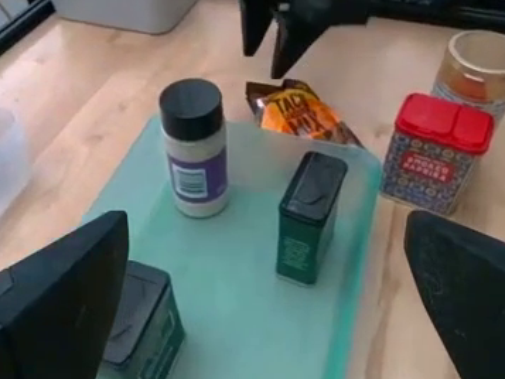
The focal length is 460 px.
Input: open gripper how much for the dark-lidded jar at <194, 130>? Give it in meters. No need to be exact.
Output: 0.04 m
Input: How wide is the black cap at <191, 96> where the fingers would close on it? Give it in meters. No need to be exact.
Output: 0.04 m
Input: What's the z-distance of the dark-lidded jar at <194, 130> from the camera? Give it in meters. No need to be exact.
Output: 0.31 m
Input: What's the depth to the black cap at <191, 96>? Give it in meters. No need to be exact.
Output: 0.32 m
